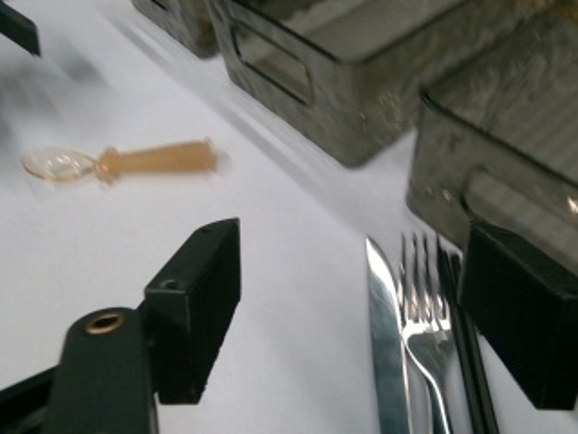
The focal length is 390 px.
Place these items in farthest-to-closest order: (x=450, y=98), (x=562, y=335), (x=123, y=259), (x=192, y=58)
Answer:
(x=192, y=58), (x=123, y=259), (x=450, y=98), (x=562, y=335)

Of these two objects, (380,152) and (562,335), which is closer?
(562,335)

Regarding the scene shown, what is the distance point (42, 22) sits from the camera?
0.44 metres

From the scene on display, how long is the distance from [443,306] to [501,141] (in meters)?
0.08

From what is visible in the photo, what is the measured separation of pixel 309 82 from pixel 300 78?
2.0cm

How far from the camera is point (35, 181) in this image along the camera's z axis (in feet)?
0.94

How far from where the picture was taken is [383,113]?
0.23 metres

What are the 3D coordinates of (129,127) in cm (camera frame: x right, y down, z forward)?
(-12.2, -6.8, 30.7)

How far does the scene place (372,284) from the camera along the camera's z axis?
0.651ft

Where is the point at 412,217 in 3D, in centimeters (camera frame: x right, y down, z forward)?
(7.1, 0.1, 21.9)

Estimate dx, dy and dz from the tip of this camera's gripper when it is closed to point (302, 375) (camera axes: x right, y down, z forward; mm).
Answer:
(-9, 66, 68)

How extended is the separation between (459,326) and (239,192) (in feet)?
0.48

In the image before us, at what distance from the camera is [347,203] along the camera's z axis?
0.23 meters

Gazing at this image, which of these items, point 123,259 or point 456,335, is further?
point 123,259

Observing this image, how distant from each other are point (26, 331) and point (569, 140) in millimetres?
334

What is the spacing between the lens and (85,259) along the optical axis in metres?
0.24

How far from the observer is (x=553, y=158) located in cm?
22.8

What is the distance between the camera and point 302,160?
25.9 cm

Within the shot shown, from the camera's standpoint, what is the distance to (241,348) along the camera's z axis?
19.1 cm

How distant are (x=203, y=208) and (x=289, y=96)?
0.296ft

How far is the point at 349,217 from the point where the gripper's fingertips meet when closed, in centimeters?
11.6

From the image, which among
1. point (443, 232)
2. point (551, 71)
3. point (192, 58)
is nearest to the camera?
point (443, 232)

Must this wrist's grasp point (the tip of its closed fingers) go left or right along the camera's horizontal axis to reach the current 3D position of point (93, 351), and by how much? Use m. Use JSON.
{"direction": "left", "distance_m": 0.045}

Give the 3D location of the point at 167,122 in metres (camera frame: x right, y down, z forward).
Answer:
(-0.092, -0.072, 0.304)

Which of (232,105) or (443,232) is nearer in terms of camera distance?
(443,232)

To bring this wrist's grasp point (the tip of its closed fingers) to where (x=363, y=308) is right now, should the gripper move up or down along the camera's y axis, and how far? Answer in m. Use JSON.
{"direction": "down", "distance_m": 0.039}

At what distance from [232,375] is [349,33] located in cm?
29.3
